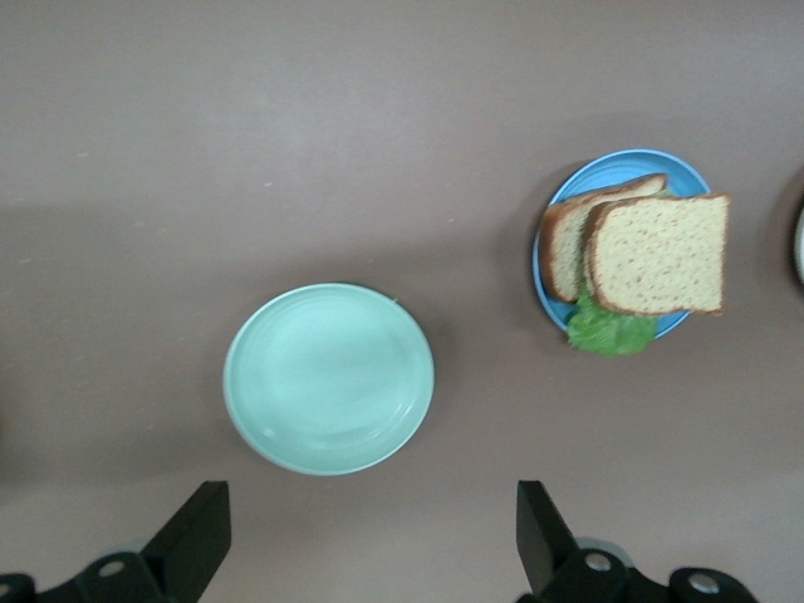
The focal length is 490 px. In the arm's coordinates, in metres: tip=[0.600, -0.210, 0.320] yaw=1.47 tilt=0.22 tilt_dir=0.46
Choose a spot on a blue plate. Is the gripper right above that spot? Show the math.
Blue plate: at (630, 163)
Spot straight below the gripper: (356, 287)
Gap right in the picture: about 0.273 m
Gap up in the picture: about 0.106 m
Picture right, in the arm's axes = (cos(yaw), sin(yaw)) = (cos(1.47), sin(1.47)) = (0.101, 0.995)
Picture up, in the arm's axes = (-sin(yaw), cos(yaw)) = (-0.995, 0.101)
Move = gap right * picture right + gap up * picture up = 0.273 * (0.101, 0.995) + 0.106 * (-0.995, 0.101) = (-0.078, 0.282) m
Target = tip + move = (0.600, -0.210) + (-0.078, 0.282) = (0.522, 0.072) m
Distance to move = sqrt((-0.078)^2 + 0.282^2) = 0.293 m
Lined up (within 0.02 m)? 0.293 >= 0.02, so no
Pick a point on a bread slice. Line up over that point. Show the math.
Bread slice: at (655, 256)
Spot straight below the gripper: (356, 287)
Gap right in the picture: about 0.269 m
Gap up in the picture: about 0.024 m
Picture right, in the arm's axes = (cos(yaw), sin(yaw)) = (cos(1.47), sin(1.47)) = (0.101, 0.995)
Picture up, in the arm's axes = (-sin(yaw), cos(yaw)) = (-0.995, 0.101)
Move = gap right * picture right + gap up * picture up = 0.269 * (0.101, 0.995) + 0.024 * (-0.995, 0.101) = (0.003, 0.270) m
Target = tip + move = (0.600, -0.210) + (0.003, 0.270) = (0.603, 0.060) m
Distance to move = sqrt(0.003^2 + 0.270^2) = 0.270 m
Lined up before moving (within 0.02 m)? 0.270 >= 0.02, so no
